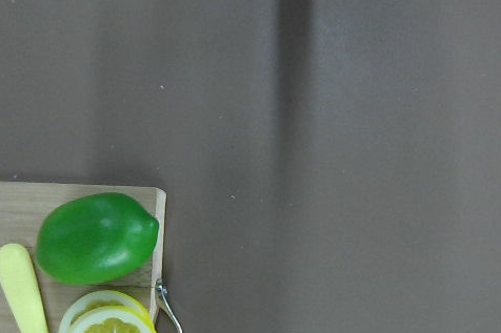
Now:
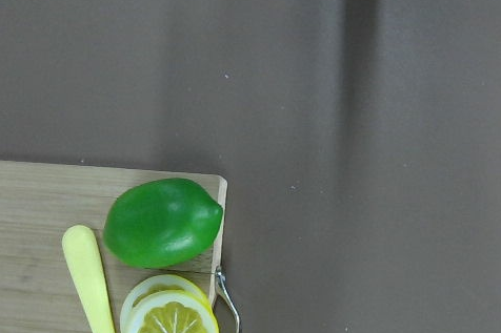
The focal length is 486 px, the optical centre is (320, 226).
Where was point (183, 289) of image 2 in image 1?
[122, 304]
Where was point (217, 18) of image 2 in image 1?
[150, 28]
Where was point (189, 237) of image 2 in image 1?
[124, 253]
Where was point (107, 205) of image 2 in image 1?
[40, 222]
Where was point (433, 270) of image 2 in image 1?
[374, 274]
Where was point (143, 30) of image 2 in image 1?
[74, 41]
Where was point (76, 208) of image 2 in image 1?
[8, 226]
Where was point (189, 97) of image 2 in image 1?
[124, 108]
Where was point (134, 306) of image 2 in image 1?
[72, 323]
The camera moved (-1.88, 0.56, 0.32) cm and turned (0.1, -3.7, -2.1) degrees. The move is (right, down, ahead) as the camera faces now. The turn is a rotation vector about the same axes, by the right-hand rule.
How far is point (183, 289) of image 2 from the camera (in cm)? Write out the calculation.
Same point in image 1: (122, 304)
Lens distortion: small
Corrected for the turn = (122, 304) rotated by (-0.1, 3.7, 2.1) degrees = (155, 296)
Disparity in x = 155 - 183 = -28 px
Pixels from centre = 155 - 320 = -165 px
Depth = (focal length * move right - pixels from centre * move ahead) / disparity = (486 * (-1.88) - (-165) * 0.32) / (-28) = (-913.68 - (-52.8)) / (-28) = -860.88 / (-28) = 30.7 cm
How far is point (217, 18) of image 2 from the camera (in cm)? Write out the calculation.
Same point in image 1: (150, 28)
Lens distortion: small
Corrected for the turn = (150, 28) rotated by (-0.1, 3.7, 2.1) degrees = (192, 27)
Disparity in x = 192 - 217 = -25 px
Pixels from centre = 192 - 320 = -128 px
Depth = (focal length * move right - pixels from centre * move ahead) / disparity = (486 * (-1.88) - (-128) * 0.32) / (-25) = (-913.68 - (-40.96)) / (-25) = -872.72 / (-25) = 34.9 cm
